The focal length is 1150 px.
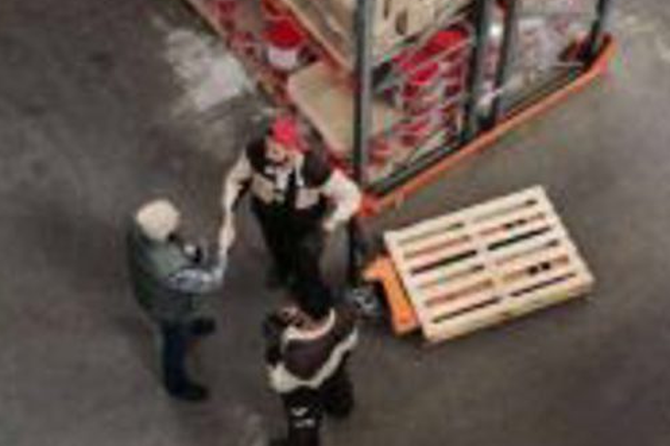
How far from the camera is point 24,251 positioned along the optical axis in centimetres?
842

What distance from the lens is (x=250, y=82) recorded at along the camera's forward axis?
921 centimetres

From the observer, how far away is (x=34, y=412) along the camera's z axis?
774 centimetres

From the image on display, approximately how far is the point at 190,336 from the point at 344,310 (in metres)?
1.46

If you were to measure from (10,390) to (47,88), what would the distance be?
2634mm

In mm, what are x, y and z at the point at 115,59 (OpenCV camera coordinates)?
(-1795, -1333, 9403)

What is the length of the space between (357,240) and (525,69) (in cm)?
194

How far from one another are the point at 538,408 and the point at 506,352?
45 cm

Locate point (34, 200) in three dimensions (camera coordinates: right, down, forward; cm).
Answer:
(-225, -17, 868)

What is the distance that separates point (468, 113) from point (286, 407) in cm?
265

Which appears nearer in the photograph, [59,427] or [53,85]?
[59,427]

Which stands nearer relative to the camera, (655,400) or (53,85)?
(655,400)

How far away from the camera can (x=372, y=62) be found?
711 centimetres

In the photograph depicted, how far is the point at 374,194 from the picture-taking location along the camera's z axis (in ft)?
27.4

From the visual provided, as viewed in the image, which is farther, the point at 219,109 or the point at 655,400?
the point at 219,109

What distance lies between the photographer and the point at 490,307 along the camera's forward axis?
7.80 meters

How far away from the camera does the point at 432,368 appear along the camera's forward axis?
7.81 metres

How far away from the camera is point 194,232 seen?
8.44m

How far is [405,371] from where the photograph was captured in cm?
780

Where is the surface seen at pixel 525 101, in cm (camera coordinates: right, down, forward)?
(146, -93, 882)

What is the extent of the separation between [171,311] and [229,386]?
104cm
